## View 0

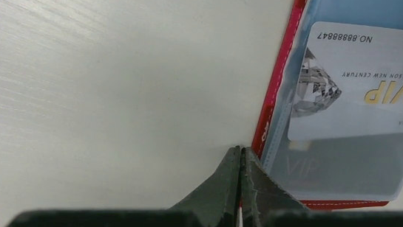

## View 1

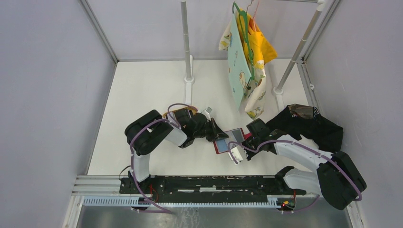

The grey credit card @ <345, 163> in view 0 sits 155 mm from the camera.
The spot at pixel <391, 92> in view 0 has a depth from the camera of 141 mm.
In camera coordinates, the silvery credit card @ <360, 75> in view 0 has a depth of 134 mm.
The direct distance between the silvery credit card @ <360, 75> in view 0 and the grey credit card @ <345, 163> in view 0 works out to 48 mm.
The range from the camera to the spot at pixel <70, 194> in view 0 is 142 mm.
